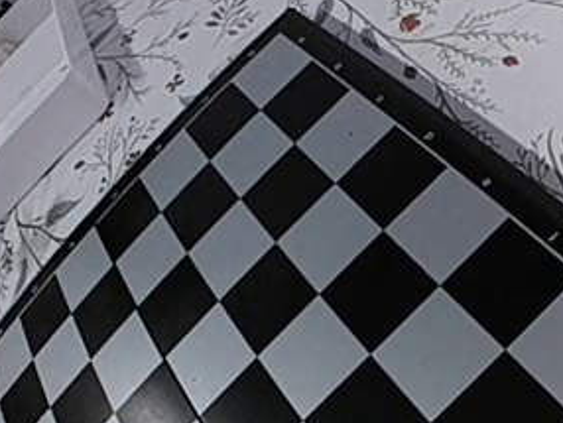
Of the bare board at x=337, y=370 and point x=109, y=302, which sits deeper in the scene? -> point x=109, y=302
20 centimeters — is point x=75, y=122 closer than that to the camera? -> No.
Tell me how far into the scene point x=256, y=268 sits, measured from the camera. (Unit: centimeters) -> 25.3
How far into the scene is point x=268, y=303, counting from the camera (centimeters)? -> 24.3
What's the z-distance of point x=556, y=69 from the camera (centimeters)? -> 24.3
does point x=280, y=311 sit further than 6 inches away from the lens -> Yes.
